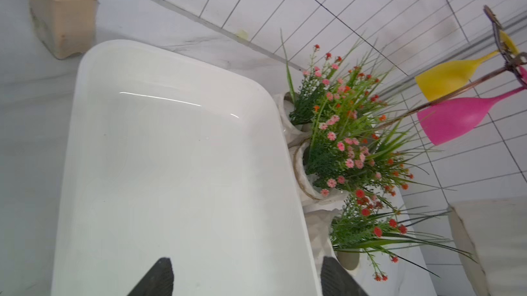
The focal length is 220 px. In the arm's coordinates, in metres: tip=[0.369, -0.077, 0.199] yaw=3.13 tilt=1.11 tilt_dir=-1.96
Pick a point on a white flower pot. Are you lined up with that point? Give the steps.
White flower pot: pixel (295, 134)
Where the gripper would land, going straight down: (138, 271)
Error right in the picture ≈ 0.174 m
Error up in the picture ≈ 0.175 m
Picture right, in the arm's axes = (cos(yaw), sin(yaw)) = (cos(3.13), sin(3.13)) = (-1.000, 0.012)
Picture up, in the arm's axes = (-sin(yaw), cos(yaw)) = (-0.012, -1.000)
Move = error right * picture right + error up * picture up = 0.174 * (-1.000, 0.012) + 0.175 * (-0.012, -1.000) = (-0.176, -0.173) m
Goal = tip + move = (0.369, -0.077) + (-0.176, -0.173) = (0.193, -0.250) m
Length of the move = sqrt((-0.176)^2 + (-0.173)^2) = 0.247 m
Lined up (within 0.02 m)? 0.247 >= 0.02, so no
